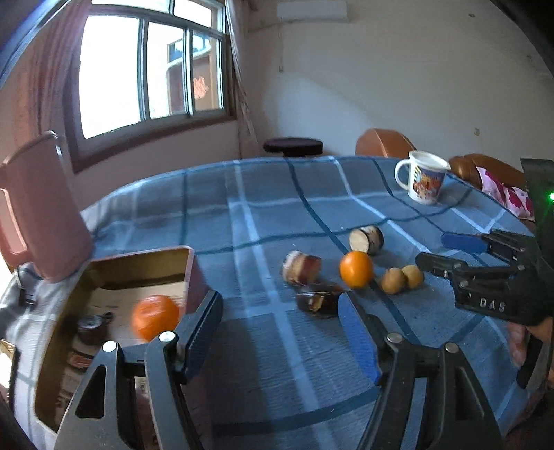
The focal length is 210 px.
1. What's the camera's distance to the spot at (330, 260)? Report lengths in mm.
Around 244 millimeters.
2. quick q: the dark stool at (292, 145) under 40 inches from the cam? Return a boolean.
false
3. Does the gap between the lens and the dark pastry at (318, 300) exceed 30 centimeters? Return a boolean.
false
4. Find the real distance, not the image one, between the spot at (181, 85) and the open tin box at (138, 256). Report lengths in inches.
Just about 73.5 inches.
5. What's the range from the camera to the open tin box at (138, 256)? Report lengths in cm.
It's roughly 18.9 centimeters from the lens.
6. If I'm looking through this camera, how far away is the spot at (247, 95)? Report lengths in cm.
About 207.9 centimeters.
